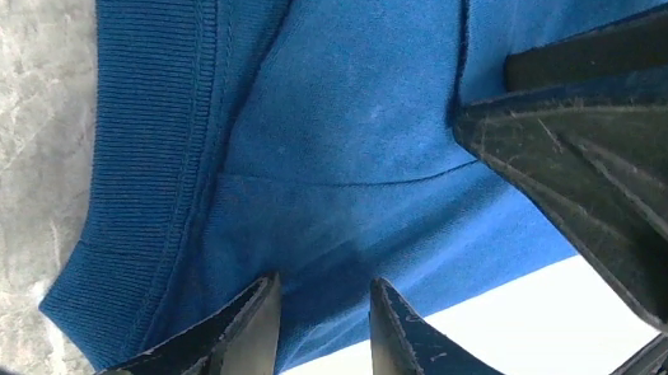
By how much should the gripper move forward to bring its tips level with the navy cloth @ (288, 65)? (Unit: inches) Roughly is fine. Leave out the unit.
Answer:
1
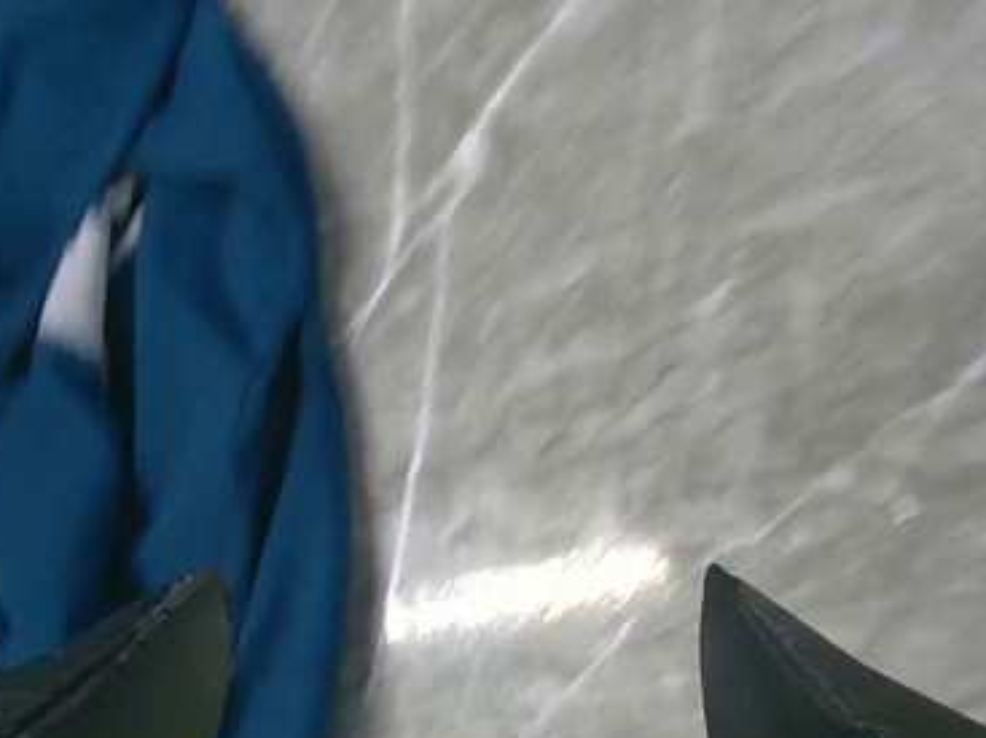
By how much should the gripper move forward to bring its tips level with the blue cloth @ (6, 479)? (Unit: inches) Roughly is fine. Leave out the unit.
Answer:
6
